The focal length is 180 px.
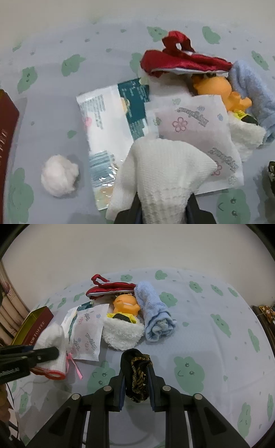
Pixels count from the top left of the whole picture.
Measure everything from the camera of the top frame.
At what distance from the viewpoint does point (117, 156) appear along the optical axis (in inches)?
6.40

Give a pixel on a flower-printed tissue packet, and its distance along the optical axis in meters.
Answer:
[196,127], 0.153 meters

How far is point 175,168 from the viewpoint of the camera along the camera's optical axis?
0.320ft

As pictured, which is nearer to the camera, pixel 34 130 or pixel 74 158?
pixel 74 158

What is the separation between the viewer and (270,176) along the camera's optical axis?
0.138m

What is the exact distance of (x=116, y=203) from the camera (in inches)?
4.41

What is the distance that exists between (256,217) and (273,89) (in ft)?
0.831

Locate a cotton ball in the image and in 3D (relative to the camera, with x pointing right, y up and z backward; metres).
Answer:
[59, 171], at (-0.071, -0.049, -0.139)

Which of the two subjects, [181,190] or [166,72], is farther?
[166,72]

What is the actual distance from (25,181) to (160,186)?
0.167 metres

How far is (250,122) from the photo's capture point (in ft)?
0.501

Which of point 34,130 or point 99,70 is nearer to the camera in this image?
point 34,130

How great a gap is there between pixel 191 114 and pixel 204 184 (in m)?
0.067

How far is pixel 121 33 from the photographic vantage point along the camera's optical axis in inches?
13.42

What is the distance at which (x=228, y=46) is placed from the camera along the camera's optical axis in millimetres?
340

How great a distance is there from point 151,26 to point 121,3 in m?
0.091

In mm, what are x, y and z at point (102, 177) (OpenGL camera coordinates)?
(-35, -60, -156)

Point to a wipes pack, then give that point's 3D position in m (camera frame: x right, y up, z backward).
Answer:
(108, 121), at (-0.031, -0.009, -0.183)

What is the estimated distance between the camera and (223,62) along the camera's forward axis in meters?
0.195

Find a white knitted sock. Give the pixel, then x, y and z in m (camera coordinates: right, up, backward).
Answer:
(164, 169), at (0.016, -0.034, -0.098)

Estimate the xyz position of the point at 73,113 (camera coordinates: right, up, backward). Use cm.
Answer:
(-8.4, 0.1, -21.9)
